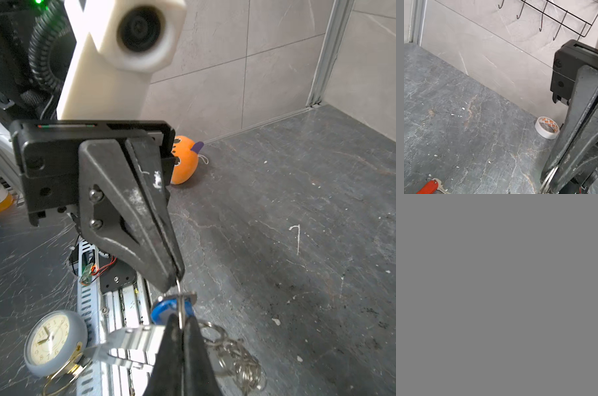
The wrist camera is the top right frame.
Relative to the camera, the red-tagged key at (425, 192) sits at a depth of 40.1 cm.
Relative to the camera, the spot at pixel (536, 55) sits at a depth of 73.4 cm.
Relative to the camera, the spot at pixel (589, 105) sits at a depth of 11.4 cm.
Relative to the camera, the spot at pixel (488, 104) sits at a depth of 71.3 cm.
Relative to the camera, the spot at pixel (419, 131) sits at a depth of 52.4 cm.
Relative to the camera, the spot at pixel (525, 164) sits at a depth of 53.7 cm.
